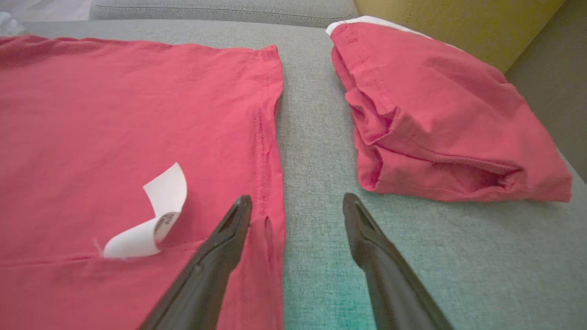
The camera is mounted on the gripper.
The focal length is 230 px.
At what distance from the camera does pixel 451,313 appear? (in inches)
4 inches.
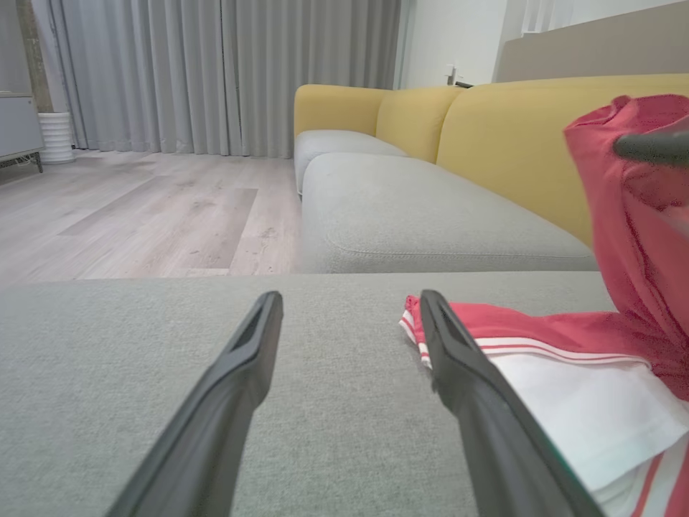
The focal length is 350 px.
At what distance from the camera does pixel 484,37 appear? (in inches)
70 inches.
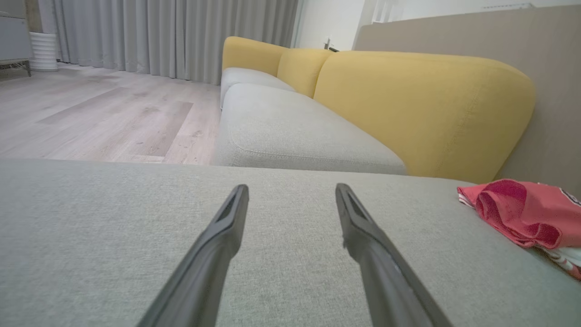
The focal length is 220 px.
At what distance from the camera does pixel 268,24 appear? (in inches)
121 inches.
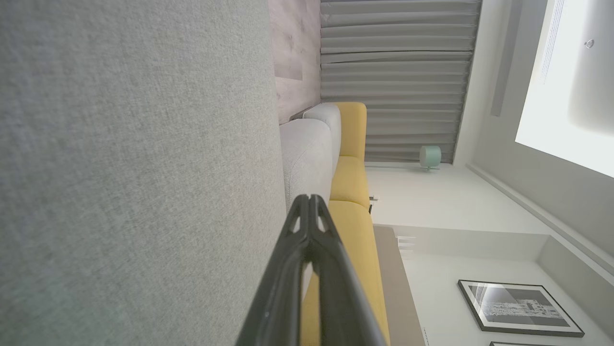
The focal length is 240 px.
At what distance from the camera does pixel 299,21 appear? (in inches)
78 inches.
